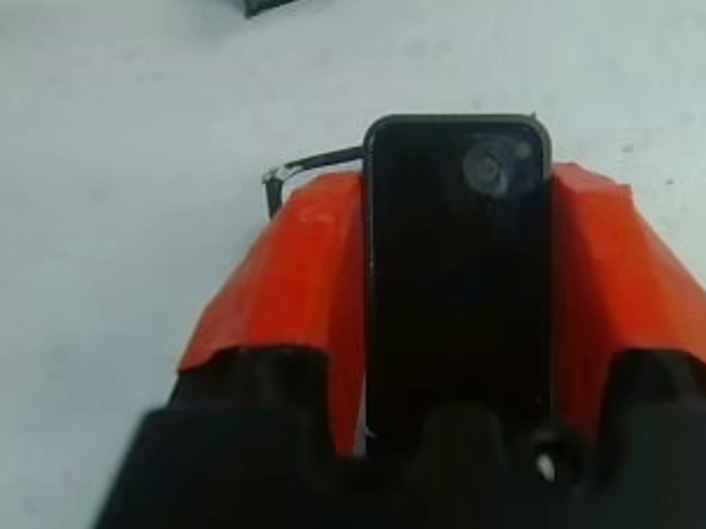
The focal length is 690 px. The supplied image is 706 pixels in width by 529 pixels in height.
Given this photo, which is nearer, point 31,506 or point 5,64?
point 31,506

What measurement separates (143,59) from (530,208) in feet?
0.39

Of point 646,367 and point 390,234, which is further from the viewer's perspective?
point 390,234

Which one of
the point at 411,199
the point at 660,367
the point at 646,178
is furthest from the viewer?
the point at 646,178

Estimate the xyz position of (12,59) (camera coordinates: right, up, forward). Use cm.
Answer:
(-8.6, 5.3, 19.0)

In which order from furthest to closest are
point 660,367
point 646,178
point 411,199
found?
1. point 646,178
2. point 411,199
3. point 660,367

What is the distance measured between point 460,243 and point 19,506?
0.11 meters

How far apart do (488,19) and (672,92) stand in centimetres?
4.9

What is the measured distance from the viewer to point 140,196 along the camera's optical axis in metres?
0.17

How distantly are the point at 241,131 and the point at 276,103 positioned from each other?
11 millimetres

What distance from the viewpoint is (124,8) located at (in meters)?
0.19

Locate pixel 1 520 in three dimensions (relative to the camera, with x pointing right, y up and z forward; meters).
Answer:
(-0.071, -0.052, 0.154)

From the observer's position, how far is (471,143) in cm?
10.9

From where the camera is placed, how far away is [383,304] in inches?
4.45

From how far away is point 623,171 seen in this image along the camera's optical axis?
0.499 feet

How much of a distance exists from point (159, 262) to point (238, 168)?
28mm

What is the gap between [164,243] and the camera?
0.17m

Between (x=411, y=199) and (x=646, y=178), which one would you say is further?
(x=646, y=178)

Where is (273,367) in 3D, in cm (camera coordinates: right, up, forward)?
(-0.8, -1.1, 7.4)

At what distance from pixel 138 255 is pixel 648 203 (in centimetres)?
11.6

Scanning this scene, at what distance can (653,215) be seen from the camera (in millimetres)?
148

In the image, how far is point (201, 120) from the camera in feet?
0.57

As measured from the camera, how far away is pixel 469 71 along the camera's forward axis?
167 mm
